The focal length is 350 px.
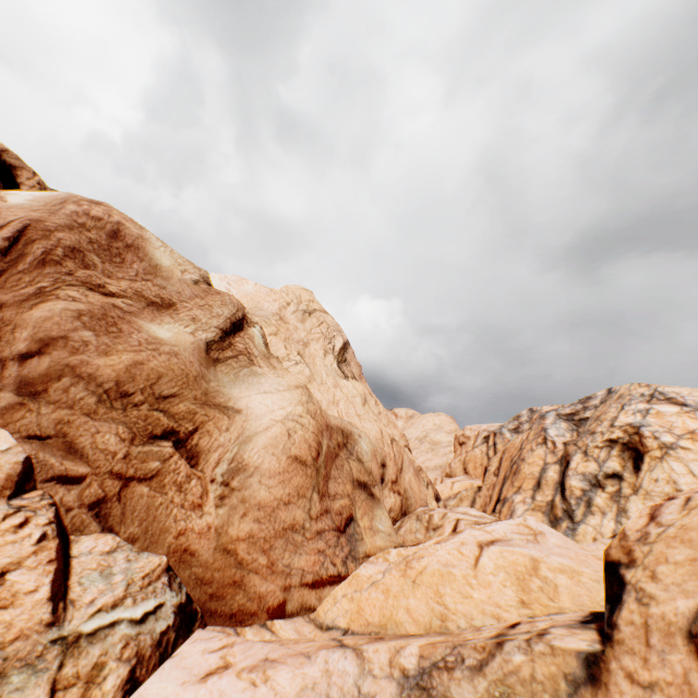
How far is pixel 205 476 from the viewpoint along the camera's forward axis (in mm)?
9797

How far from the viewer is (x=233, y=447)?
34.5 ft

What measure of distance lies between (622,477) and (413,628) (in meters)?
16.1

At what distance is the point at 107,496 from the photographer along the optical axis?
892 cm

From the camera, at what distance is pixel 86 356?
32.1 feet

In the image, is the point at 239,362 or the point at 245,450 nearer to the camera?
the point at 245,450

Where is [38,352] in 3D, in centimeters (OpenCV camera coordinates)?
(-829, 10, 932)

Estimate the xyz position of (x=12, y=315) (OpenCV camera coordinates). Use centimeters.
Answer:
(-922, -91, 956)

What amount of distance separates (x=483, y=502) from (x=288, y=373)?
81.2 ft

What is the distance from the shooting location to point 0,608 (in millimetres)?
6152

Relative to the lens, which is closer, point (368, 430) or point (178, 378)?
point (178, 378)

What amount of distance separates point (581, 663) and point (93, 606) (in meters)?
8.84

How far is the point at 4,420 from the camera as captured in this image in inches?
344

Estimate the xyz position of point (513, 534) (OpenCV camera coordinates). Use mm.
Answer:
(5019, 5686, 10672)

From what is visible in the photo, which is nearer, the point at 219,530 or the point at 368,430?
the point at 219,530

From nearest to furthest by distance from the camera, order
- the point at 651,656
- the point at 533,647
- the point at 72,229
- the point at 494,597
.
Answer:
the point at 651,656, the point at 533,647, the point at 494,597, the point at 72,229

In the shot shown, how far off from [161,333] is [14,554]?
6.45 metres

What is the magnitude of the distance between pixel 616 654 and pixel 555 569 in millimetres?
4701

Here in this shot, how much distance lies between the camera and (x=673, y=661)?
408 centimetres

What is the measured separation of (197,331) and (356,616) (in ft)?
32.5

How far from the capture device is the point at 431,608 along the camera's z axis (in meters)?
9.06

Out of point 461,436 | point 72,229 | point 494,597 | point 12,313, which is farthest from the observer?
point 461,436

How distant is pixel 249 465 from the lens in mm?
10336
